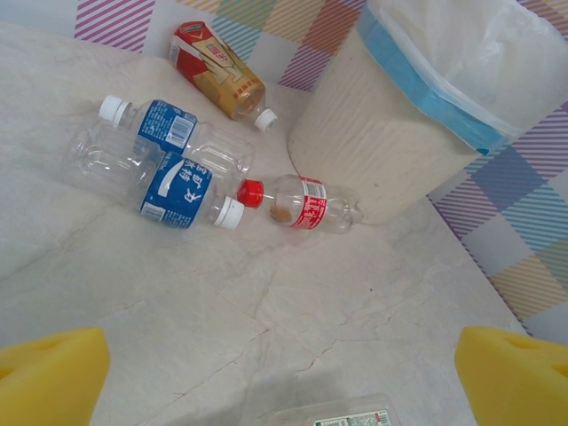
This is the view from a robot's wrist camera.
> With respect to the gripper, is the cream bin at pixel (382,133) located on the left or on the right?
Right.
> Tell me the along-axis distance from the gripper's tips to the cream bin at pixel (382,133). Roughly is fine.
33 cm.
